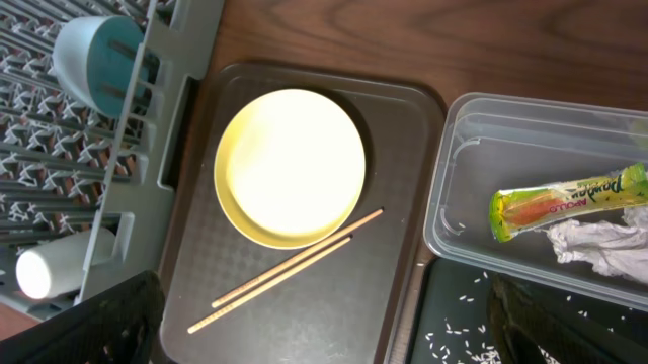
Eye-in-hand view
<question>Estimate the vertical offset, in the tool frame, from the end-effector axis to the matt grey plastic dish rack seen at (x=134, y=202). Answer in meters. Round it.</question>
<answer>down by 0.11 m</answer>
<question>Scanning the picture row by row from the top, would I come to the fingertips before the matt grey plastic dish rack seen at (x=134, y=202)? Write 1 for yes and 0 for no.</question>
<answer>0</answer>
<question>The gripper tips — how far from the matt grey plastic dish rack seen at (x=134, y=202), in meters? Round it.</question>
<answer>around 0.36 m</answer>
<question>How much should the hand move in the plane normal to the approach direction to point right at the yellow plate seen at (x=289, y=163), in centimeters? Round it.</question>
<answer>left by 4 cm, then down by 8 cm</answer>
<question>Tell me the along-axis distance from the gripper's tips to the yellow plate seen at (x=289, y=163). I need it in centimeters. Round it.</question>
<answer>around 30 cm</answer>
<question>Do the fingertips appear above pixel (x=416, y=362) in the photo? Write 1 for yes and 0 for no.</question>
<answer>1</answer>
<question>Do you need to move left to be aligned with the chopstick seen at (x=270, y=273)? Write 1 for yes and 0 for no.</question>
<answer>1</answer>
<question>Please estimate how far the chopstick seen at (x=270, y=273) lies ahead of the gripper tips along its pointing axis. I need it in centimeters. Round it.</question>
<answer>around 24 cm</answer>
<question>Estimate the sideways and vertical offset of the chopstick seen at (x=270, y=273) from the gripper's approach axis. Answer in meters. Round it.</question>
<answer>left by 0.06 m, then down by 0.19 m</answer>
